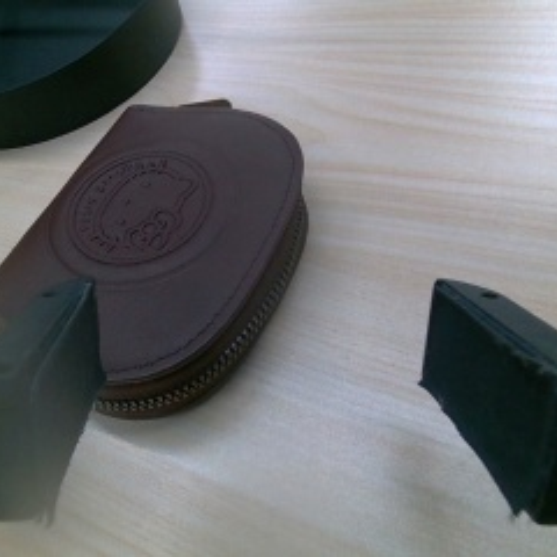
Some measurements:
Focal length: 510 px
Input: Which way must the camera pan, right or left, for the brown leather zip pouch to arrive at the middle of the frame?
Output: Left
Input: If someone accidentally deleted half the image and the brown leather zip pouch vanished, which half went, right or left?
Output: Left
